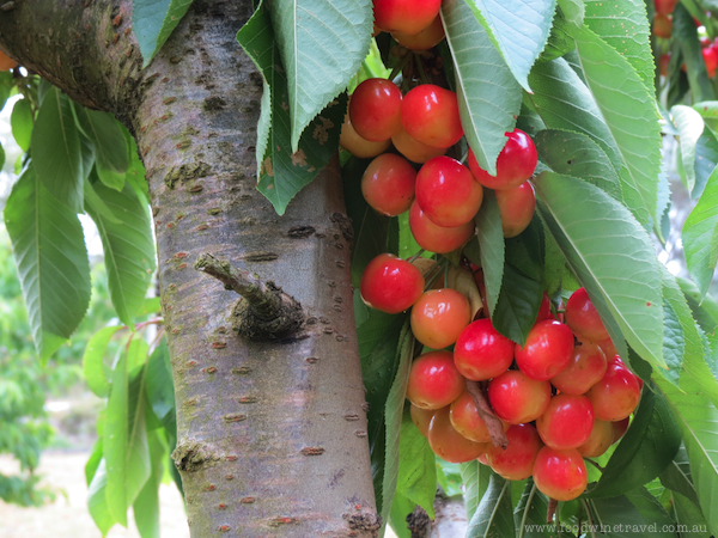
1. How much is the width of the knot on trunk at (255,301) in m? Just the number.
0.020
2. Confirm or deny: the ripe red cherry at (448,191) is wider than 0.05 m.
no
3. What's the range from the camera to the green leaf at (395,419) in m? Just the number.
0.308
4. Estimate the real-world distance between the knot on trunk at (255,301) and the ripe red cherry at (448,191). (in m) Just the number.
0.074
